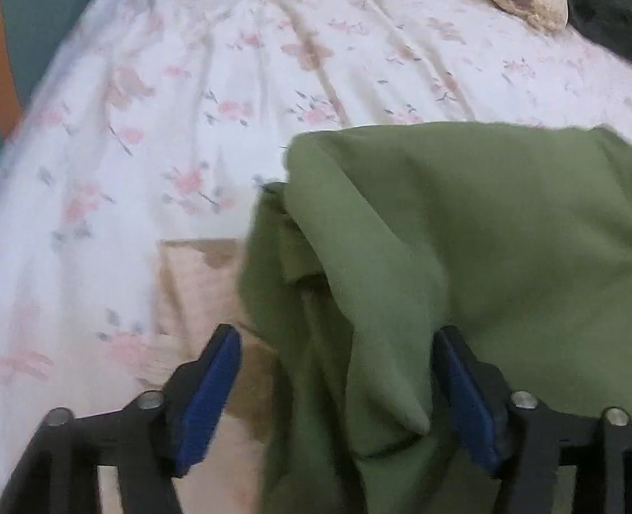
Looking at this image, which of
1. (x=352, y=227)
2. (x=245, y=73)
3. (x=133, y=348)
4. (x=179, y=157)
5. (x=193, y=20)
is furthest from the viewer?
(x=193, y=20)

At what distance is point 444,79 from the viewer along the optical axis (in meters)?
0.293

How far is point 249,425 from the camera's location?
0.122m

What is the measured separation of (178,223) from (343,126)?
0.140 m

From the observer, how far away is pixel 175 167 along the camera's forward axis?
20.6 cm

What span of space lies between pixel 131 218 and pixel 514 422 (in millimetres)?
201

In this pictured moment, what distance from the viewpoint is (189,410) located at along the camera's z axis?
69 mm

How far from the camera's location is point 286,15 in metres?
0.347

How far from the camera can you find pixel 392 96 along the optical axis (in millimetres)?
272

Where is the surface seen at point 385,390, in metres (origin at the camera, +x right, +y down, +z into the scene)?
(0.017, 0.033, 0.079)

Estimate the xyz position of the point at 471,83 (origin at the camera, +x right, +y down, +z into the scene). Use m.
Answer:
(0.157, -0.176, 0.294)

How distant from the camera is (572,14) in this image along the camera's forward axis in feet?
1.555

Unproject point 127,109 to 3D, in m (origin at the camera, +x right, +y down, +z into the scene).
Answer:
(-0.156, -0.118, 0.234)

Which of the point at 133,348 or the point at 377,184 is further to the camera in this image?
the point at 133,348

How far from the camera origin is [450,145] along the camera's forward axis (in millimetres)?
111

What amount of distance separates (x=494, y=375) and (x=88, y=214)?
219 mm

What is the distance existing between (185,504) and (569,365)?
6.55 inches

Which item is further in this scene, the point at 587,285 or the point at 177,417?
the point at 587,285

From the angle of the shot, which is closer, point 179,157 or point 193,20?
point 179,157

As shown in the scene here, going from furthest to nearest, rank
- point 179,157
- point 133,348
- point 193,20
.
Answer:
1. point 193,20
2. point 179,157
3. point 133,348

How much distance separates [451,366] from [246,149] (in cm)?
19.3

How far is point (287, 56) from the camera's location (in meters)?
0.295
